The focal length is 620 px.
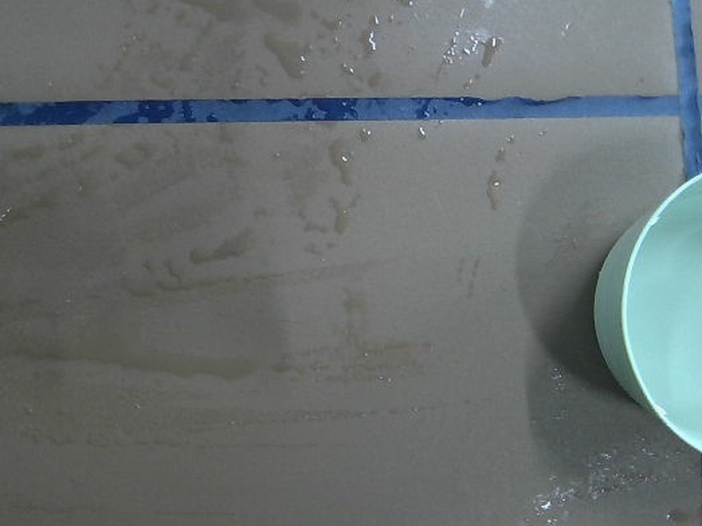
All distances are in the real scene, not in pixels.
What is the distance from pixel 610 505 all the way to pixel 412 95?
0.663 feet

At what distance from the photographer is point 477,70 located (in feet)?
0.937

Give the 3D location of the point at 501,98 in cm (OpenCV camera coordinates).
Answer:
(6.8, -7.4, 28.6)

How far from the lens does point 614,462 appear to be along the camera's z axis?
0.279m

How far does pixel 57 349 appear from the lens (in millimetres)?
257

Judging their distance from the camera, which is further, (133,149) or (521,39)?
(521,39)

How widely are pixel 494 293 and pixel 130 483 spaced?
176mm

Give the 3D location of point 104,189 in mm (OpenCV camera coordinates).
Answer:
(-105, -31, 264)

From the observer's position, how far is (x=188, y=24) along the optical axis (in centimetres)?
27.3

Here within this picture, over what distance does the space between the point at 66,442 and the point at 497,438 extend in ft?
0.601

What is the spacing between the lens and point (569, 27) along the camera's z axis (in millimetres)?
292

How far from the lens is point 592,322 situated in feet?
0.928

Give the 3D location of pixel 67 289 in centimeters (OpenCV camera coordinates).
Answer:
(-11.9, 1.1, 25.9)

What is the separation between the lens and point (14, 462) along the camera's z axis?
25.2cm

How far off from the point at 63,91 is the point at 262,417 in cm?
16.3

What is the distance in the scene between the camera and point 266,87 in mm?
275

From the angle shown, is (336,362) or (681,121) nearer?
(336,362)

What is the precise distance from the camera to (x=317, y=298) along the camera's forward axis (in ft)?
0.887

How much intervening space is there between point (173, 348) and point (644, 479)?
21.6cm

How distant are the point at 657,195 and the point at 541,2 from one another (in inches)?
4.07

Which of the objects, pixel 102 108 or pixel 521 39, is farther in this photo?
pixel 521 39
